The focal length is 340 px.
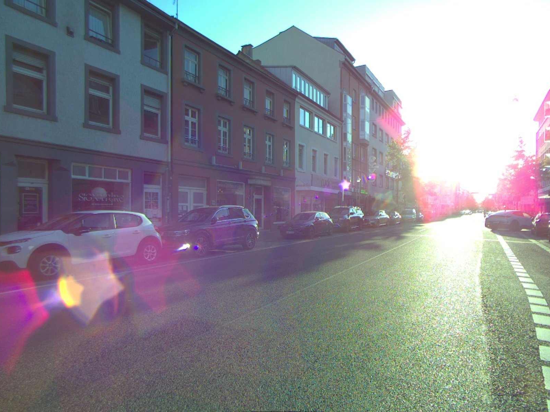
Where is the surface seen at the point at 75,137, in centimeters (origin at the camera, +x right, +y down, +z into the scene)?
(-706, -233, 1210)

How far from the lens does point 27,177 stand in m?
11.3

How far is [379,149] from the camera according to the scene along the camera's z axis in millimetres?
47362

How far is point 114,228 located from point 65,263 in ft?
4.71

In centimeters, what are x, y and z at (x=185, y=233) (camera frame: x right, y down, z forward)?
(-278, 82, 1057)

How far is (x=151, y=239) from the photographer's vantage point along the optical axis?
32.3 feet

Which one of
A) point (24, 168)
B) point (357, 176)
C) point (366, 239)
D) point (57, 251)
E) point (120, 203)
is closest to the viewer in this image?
point (57, 251)

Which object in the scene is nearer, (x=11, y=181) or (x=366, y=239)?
(x=11, y=181)

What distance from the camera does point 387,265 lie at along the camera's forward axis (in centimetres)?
858

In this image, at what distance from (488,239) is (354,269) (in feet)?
40.2

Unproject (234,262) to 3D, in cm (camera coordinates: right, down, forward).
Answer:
(-108, 147, 921)

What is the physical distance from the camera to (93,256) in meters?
8.28

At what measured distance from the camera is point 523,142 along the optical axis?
33.3m

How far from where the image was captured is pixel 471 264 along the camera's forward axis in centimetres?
912

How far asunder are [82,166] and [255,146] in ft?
36.5

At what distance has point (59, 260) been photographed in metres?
7.67

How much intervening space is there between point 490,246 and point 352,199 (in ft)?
80.4

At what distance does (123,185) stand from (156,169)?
1.54 meters

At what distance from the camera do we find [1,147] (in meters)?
10.3

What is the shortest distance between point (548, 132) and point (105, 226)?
162 ft

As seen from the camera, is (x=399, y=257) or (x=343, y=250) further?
(x=343, y=250)

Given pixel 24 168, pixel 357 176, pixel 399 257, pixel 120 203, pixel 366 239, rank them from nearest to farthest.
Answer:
1. pixel 399 257
2. pixel 24 168
3. pixel 120 203
4. pixel 366 239
5. pixel 357 176

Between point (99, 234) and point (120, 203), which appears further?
point (120, 203)
